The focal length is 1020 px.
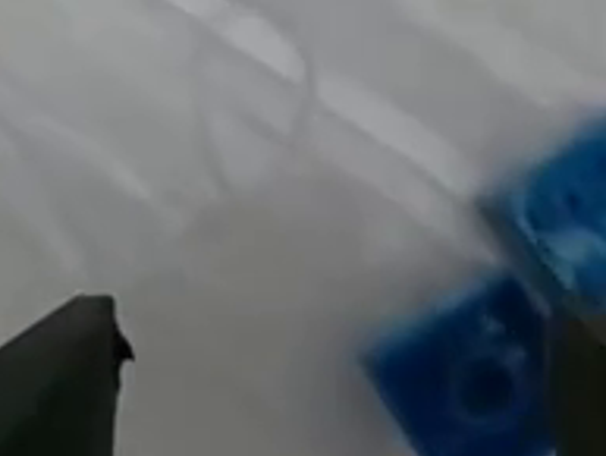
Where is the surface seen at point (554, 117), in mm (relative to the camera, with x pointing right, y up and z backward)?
(50, 22, -208)

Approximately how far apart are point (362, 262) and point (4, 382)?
0.130 m

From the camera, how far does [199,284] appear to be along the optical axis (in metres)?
0.206

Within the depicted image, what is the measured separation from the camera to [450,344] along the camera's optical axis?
0.606 ft

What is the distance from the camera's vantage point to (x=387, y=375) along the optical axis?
184 mm

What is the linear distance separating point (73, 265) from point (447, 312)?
0.075 m

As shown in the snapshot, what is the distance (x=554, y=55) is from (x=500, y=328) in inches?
2.35

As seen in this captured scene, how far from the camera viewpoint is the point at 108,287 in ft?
0.677

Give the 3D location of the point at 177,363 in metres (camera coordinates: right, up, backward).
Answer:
(-0.026, -0.027, -0.206)

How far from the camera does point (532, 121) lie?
208 mm

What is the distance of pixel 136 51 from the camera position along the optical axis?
0.682ft

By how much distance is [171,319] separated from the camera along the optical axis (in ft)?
0.676

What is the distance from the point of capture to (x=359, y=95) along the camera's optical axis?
0.208 metres

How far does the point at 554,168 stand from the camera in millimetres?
185

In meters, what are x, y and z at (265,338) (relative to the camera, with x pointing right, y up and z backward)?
(-0.008, -0.022, -0.206)

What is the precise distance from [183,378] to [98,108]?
0.189ft

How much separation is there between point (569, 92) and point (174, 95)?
8.0cm
